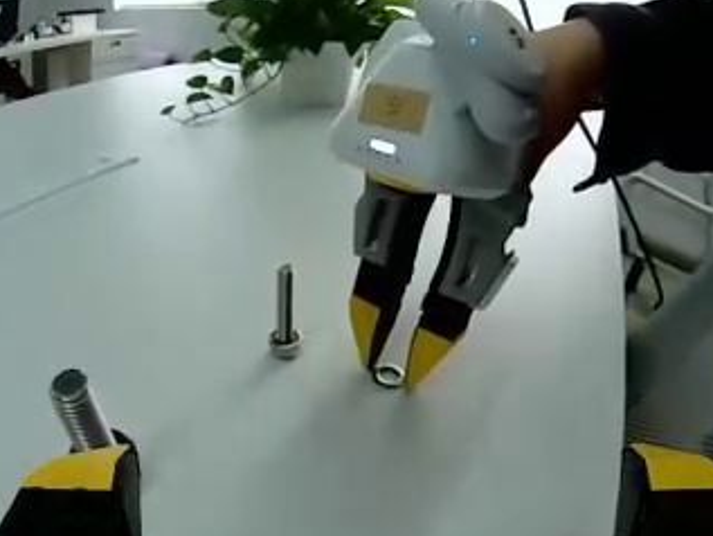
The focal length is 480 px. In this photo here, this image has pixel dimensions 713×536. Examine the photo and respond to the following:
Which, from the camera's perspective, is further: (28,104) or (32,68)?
(32,68)

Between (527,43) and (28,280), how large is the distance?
1.243 ft

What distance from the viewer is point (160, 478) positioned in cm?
20.1

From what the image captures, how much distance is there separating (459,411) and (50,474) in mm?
224

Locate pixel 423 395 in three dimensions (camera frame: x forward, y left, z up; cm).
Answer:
(27.3, -4.0, -7.5)

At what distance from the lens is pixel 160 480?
20.1cm

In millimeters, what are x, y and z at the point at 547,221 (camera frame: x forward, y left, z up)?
(519, -221, 52)

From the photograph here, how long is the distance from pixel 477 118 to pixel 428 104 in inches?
0.72

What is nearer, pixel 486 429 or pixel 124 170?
pixel 486 429

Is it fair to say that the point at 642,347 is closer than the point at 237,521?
No

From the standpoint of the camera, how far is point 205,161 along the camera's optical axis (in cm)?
57.5

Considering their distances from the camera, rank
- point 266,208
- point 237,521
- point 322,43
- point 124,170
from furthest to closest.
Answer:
point 322,43 → point 124,170 → point 266,208 → point 237,521

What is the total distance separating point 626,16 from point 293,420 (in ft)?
0.968

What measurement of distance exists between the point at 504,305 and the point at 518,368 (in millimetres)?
74

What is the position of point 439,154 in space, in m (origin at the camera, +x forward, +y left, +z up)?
(0.158, -0.029, 0.039)

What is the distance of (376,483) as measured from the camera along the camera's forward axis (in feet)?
0.715

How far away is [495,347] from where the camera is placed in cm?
31.7

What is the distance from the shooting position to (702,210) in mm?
1066

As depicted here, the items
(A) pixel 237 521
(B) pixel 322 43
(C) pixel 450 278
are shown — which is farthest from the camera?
(B) pixel 322 43

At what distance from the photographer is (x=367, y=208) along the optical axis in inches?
9.75

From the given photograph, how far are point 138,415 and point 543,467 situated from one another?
0.730 feet

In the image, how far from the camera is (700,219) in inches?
44.01

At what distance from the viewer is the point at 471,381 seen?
28.6 centimetres
